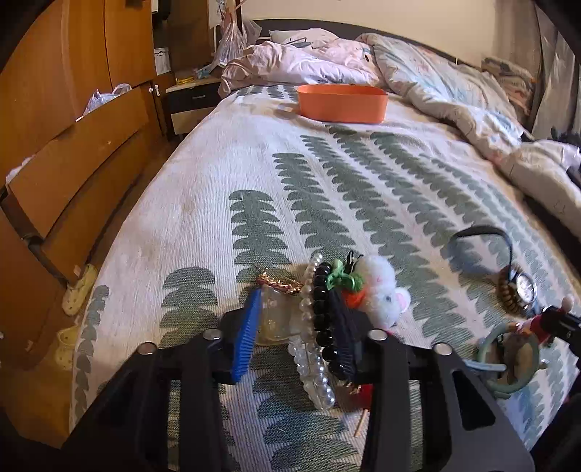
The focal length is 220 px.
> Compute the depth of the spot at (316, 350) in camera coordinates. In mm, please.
104 millimeters
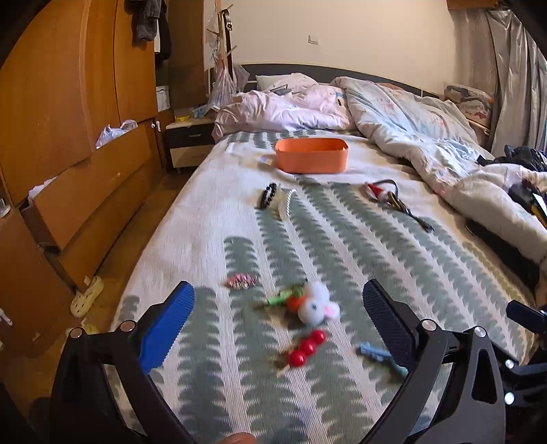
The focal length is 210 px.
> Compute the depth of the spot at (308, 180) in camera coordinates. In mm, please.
490 millimeters
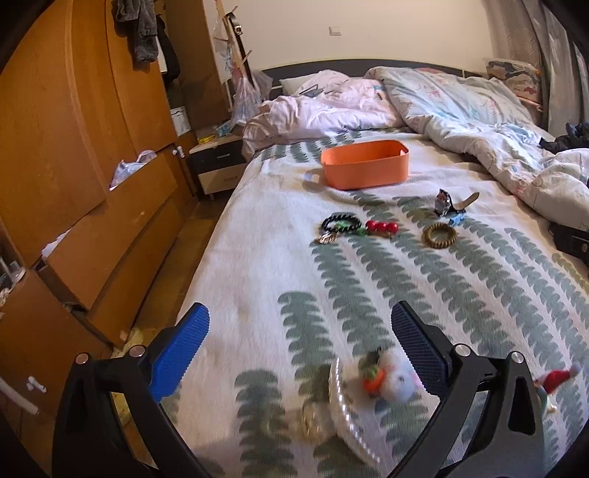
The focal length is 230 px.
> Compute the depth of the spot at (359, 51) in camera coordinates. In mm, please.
1209 millimeters
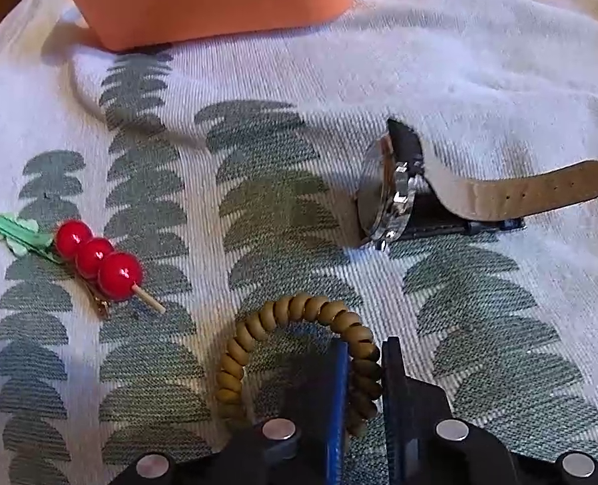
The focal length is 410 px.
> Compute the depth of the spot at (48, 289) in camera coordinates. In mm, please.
167 millimeters
